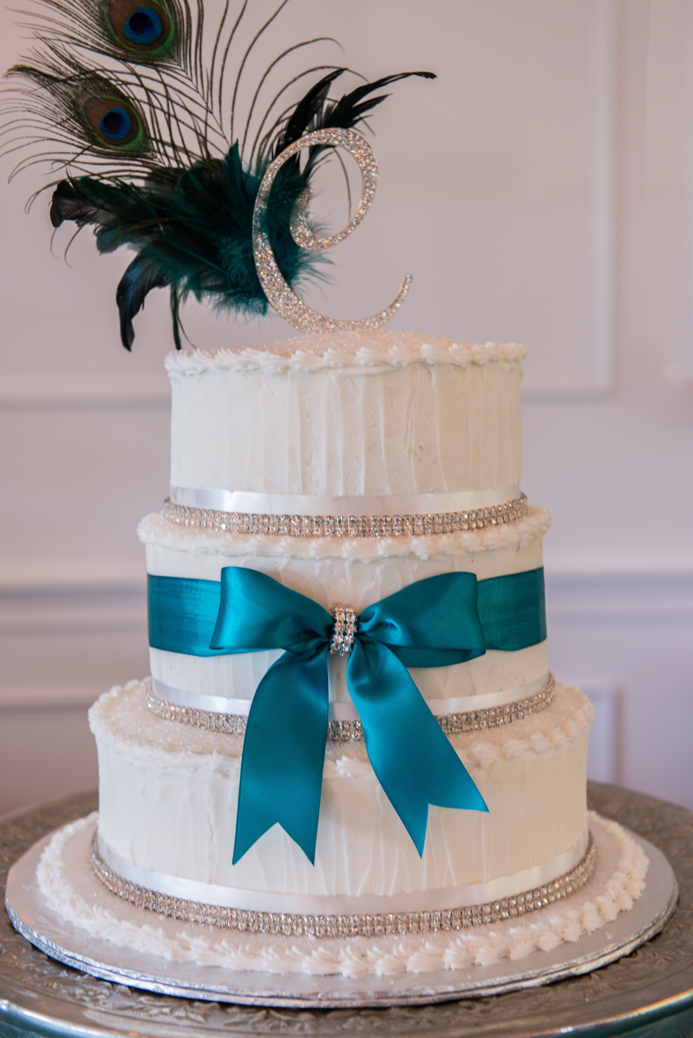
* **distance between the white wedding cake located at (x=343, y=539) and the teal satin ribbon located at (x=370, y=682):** 4 in
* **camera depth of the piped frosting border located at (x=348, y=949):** 33 in
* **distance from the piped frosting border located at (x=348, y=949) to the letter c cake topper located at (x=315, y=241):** 18 in
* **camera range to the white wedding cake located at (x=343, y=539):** 34 in
